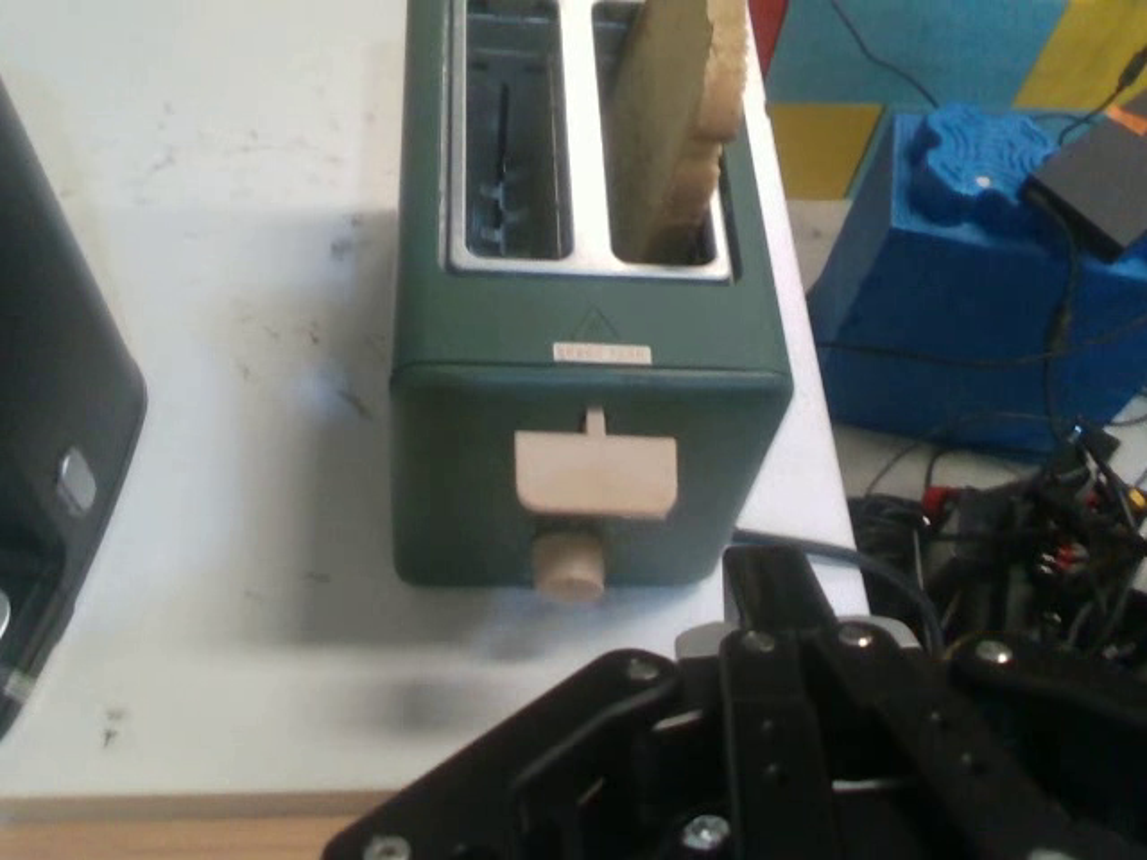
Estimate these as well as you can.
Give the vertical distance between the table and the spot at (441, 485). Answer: It's 0.094 m up.
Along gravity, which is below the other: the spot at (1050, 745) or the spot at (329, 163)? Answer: The spot at (329, 163) is lower.
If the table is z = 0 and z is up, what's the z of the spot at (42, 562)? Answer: Its height is 0.029 m.
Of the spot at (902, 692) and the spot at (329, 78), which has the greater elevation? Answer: It's the spot at (902, 692).
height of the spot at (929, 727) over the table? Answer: It's 0.312 m up.
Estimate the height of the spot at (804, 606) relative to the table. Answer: It's 0.281 m up.
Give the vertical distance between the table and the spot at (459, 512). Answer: It's 0.074 m up.
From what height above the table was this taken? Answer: The camera is at 0.421 m.
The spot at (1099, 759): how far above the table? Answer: It's 0.298 m up.
